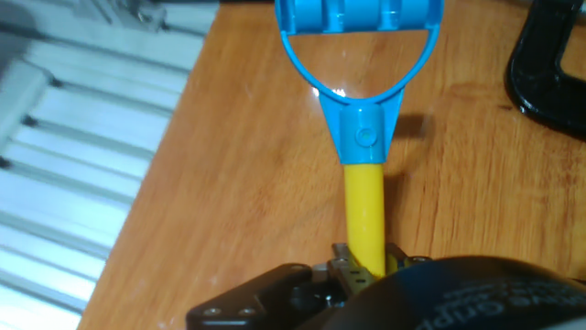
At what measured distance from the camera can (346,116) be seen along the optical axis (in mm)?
163

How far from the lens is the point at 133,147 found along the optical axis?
1.249 feet

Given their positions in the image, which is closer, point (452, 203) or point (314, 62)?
point (452, 203)

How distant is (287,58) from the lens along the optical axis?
401mm

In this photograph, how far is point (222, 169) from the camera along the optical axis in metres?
0.36

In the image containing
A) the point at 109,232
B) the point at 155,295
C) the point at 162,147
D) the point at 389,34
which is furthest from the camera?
the point at 389,34

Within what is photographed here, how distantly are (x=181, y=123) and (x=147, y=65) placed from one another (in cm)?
7.7

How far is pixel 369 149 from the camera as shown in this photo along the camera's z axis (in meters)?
0.16

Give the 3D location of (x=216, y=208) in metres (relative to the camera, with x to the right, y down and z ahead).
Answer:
(-0.070, 0.036, 0.353)

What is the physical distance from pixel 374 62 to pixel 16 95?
34.3cm

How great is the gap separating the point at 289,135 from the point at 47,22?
0.962 feet

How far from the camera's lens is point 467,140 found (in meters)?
0.36

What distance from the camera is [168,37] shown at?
1.380ft

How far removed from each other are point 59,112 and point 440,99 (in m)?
0.36

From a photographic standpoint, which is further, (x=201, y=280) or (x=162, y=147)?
(x=162, y=147)

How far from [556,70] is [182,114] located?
1.095 ft

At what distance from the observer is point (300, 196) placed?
351 mm

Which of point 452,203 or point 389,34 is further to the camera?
point 389,34

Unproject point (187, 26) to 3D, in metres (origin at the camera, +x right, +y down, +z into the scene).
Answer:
(-0.114, -0.143, 0.423)

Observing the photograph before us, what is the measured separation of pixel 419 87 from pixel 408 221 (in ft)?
0.41

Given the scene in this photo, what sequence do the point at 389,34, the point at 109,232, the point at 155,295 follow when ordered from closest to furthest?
the point at 155,295 < the point at 109,232 < the point at 389,34

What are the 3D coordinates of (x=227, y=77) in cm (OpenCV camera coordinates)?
(-6.9, -8.6, 39.8)

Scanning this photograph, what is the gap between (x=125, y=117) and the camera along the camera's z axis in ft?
1.29
